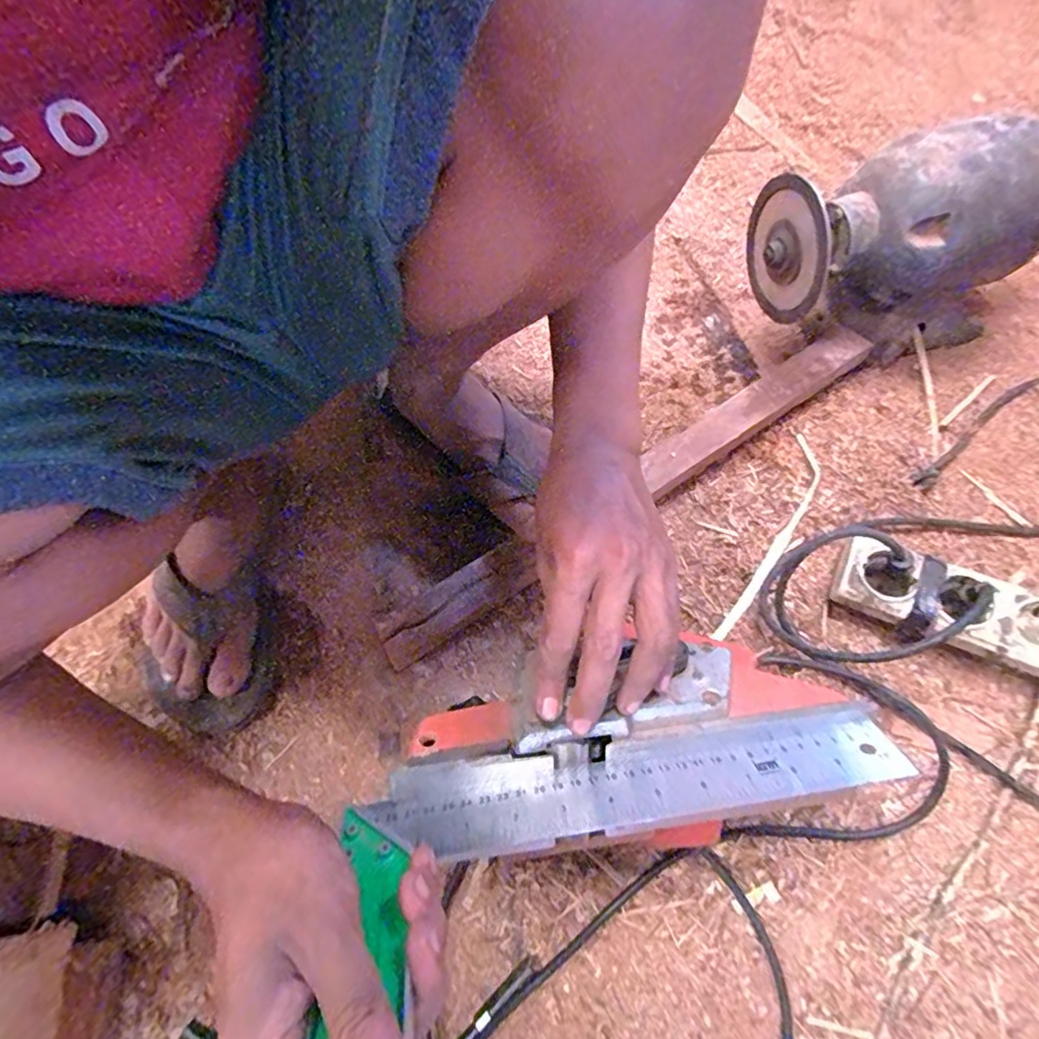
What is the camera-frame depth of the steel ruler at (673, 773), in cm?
31.9
